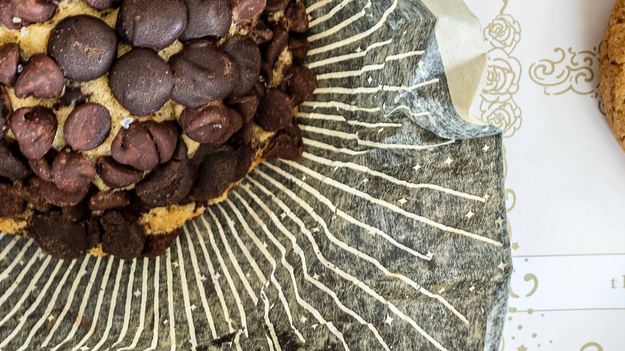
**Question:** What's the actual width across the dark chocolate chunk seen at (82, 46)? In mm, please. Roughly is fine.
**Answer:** 18 mm

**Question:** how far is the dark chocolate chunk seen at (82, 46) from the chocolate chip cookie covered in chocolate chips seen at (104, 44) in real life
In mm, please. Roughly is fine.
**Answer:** 5 mm

